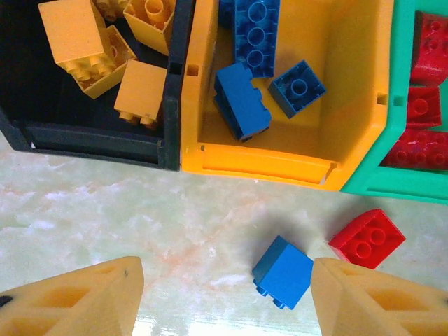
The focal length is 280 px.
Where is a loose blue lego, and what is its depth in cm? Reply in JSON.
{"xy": [283, 271], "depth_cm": 20.1}
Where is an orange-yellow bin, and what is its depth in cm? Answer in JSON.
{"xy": [259, 168], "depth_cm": 19.7}
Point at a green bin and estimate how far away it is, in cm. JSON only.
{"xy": [392, 182], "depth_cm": 19.9}
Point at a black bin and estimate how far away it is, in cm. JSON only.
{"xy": [90, 136], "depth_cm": 18.6}
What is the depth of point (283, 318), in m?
0.230
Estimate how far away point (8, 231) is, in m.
0.221
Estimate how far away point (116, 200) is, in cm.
22.7
